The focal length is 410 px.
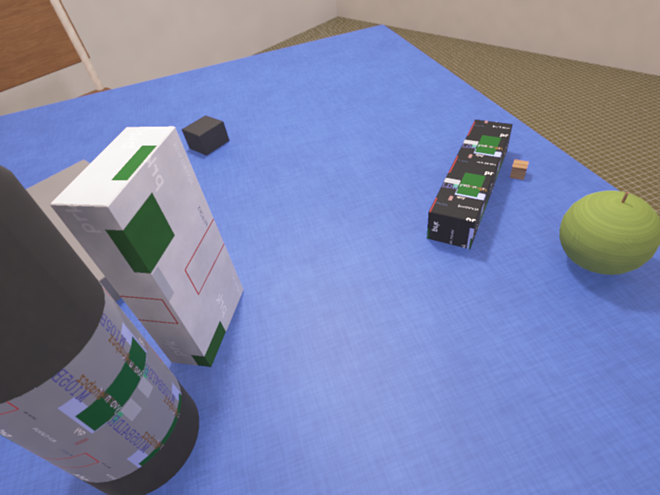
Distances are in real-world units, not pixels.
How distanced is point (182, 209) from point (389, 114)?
0.438m

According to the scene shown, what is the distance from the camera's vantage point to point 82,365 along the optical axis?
0.213m

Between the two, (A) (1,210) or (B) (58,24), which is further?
(B) (58,24)

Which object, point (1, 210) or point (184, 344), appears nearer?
point (1, 210)

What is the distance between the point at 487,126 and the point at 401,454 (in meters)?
0.404

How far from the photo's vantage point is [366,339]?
1.226 feet

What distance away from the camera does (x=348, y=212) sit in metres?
0.500

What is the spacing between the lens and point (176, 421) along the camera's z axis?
299mm

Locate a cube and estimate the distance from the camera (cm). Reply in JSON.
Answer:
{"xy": [519, 169], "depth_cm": 49.7}

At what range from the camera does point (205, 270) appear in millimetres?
352

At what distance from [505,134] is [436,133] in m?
0.114

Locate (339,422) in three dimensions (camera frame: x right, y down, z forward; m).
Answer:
(0.007, 0.137, 0.324)

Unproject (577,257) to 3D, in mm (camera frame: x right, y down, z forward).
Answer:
(225, 9, 377)

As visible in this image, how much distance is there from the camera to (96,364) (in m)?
0.221

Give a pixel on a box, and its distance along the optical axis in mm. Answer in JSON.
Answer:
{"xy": [469, 185], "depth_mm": 447}

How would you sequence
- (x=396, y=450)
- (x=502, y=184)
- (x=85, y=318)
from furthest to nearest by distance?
1. (x=502, y=184)
2. (x=396, y=450)
3. (x=85, y=318)

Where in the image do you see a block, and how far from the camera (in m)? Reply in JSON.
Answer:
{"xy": [205, 134], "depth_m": 0.616}

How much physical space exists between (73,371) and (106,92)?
82.4cm

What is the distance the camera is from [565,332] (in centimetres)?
35.6

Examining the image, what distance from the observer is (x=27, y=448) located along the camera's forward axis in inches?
9.20
